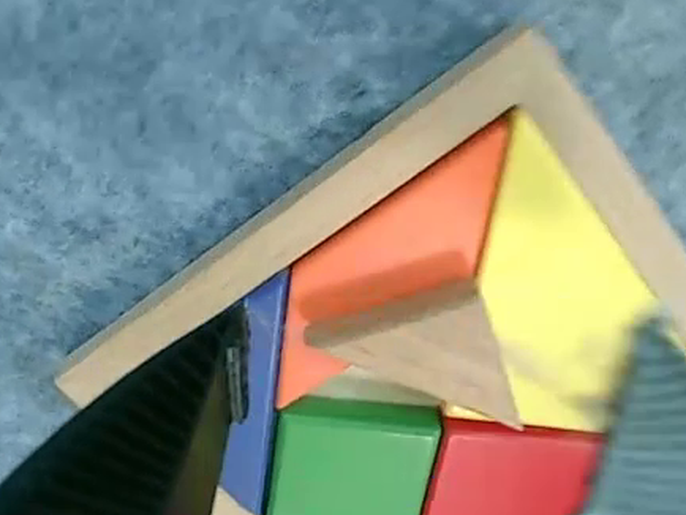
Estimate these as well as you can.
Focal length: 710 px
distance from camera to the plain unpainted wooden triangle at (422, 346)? 5.7 inches
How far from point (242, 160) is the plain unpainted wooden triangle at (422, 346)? 2.0 inches
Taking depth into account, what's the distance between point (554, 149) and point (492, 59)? 0.8 inches
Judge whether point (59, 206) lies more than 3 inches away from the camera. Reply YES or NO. YES
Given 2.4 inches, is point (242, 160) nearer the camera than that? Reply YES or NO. NO
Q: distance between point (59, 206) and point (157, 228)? 0.8 inches
